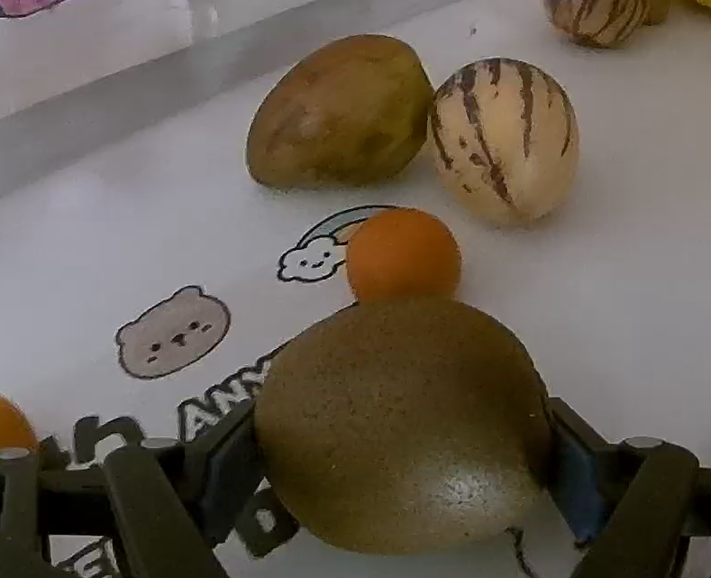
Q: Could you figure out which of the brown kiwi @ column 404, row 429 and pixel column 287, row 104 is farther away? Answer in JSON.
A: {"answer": "pixel column 287, row 104"}
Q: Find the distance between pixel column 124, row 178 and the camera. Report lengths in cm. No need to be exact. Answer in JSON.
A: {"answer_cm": 28}
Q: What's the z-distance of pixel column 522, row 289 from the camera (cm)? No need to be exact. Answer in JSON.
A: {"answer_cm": 20}
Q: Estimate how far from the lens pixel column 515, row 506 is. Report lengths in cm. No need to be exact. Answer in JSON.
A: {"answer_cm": 11}
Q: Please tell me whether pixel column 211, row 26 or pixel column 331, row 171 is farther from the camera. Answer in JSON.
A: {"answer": "pixel column 211, row 26"}
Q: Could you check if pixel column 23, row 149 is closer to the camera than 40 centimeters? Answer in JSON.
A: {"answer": true}
